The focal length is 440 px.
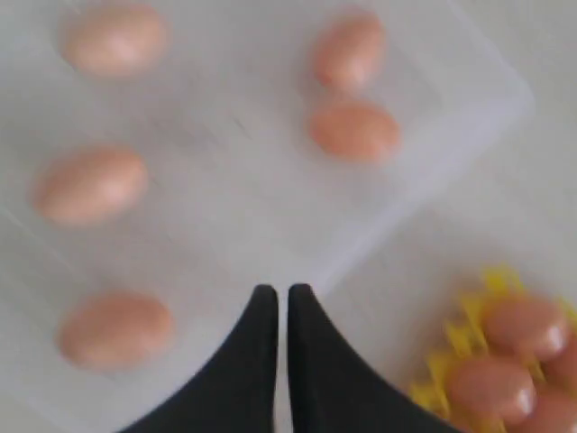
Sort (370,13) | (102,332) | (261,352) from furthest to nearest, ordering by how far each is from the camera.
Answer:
(370,13) → (102,332) → (261,352)

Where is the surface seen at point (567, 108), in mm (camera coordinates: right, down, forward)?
(220, -70, 353)

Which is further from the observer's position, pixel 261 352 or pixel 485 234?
pixel 485 234

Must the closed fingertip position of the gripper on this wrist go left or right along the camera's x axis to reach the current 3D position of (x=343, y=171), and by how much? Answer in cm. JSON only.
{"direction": "right", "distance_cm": 3.9}

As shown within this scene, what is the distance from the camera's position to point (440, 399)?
27.3 centimetres

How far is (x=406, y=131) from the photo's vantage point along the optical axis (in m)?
0.319

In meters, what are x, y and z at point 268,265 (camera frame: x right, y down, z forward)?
(-0.012, 0.044, 0.289)

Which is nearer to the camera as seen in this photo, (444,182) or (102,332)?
(102,332)

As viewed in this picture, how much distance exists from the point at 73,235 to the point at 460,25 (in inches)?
12.05

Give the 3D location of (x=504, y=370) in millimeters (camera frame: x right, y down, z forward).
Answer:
(126, 100, 261)

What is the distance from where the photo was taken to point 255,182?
29.0 cm

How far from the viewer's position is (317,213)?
0.298m

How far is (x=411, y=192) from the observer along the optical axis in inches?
12.49

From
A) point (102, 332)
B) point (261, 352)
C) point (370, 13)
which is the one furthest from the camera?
point (370, 13)

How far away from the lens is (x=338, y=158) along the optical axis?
301 millimetres

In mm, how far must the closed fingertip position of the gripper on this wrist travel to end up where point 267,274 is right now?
170

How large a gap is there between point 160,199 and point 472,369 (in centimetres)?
21.5

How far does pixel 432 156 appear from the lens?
32.3 centimetres

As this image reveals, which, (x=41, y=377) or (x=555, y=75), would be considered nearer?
(x=41, y=377)

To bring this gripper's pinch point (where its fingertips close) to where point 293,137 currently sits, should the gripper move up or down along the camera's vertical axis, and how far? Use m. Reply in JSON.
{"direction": "up", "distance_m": 0.073}

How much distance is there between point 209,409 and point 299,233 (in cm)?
23.1

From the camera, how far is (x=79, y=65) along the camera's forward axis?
0.270 meters

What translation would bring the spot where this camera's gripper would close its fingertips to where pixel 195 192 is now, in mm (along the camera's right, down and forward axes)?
(-58, -35, 160)

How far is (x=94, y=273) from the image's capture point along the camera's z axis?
26.6cm

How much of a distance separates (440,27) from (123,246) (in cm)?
27.1

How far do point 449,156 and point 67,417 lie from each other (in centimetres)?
30.0
